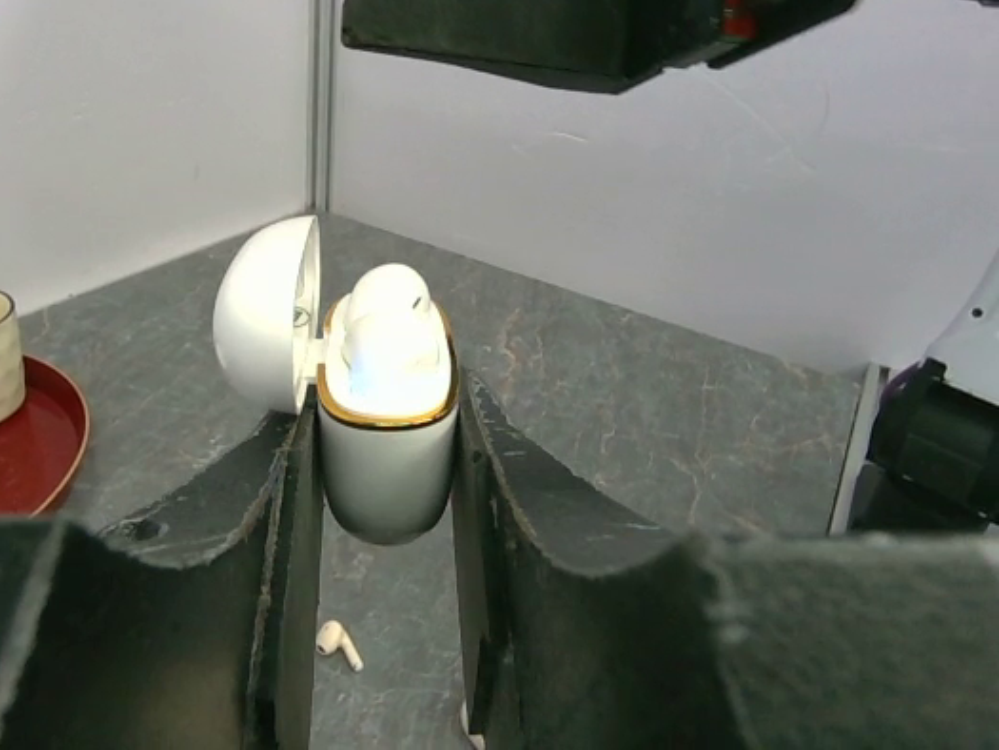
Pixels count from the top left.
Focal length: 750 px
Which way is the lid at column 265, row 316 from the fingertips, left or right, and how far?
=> left by 2.0 cm
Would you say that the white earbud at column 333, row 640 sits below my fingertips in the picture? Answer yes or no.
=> yes
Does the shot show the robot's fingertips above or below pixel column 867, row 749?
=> above
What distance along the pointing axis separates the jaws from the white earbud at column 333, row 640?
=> 3.7 cm
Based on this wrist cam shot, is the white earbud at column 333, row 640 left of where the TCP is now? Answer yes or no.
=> yes
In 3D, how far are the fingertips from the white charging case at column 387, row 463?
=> 3.5 cm
